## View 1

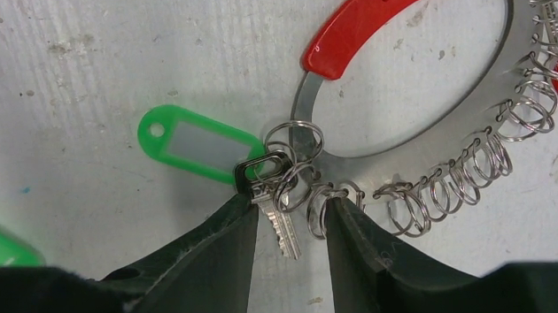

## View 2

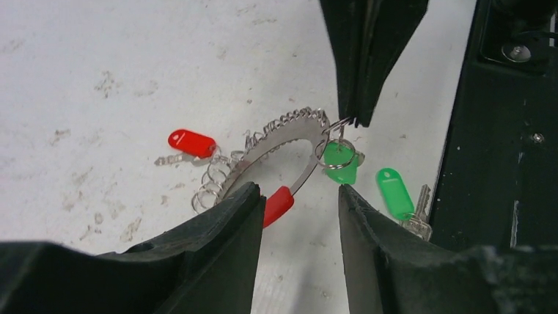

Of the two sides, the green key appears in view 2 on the right.
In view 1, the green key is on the left.
